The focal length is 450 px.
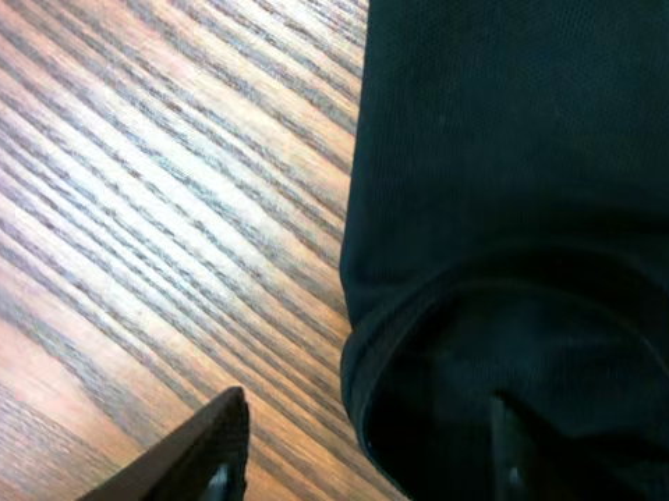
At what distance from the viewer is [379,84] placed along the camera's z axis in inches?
3.68

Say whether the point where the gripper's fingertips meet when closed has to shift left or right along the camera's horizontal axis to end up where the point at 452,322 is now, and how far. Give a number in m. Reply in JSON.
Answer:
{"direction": "right", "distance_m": 0.020}

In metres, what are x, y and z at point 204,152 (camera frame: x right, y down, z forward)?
(-0.031, -0.024, 0.113)

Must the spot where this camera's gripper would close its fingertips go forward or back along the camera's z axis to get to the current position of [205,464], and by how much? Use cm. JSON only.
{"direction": "back", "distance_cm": 2.1}

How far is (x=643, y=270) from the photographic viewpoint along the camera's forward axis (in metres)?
0.089

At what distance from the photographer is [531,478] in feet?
0.228

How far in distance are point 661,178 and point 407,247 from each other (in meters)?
0.054

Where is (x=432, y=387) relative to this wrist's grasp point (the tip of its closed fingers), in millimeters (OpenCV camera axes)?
(17, 0, 16)

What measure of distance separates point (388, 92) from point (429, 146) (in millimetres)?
14

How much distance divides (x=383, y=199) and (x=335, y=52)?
1.31 inches

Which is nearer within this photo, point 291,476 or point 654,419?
point 654,419

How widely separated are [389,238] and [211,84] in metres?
0.054

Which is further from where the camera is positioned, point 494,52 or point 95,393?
point 95,393

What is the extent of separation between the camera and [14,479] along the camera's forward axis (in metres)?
0.173

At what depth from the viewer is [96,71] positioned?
113mm

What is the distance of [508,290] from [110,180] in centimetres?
10.3

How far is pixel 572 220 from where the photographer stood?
0.091 m

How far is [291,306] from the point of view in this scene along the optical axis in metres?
0.120

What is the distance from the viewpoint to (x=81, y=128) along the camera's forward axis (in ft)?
0.392

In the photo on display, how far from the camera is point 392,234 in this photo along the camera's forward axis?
0.103 m

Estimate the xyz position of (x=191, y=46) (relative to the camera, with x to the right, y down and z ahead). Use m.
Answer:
(-0.032, -0.046, 0.105)

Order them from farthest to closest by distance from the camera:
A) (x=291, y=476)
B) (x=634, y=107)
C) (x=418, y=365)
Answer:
1. (x=291, y=476)
2. (x=418, y=365)
3. (x=634, y=107)

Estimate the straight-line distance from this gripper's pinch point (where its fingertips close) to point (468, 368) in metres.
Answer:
0.028

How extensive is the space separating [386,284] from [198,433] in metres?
0.051

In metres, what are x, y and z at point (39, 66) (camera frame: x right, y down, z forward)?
(-0.072, -0.046, 0.117)

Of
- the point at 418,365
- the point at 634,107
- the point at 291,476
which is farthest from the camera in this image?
the point at 291,476
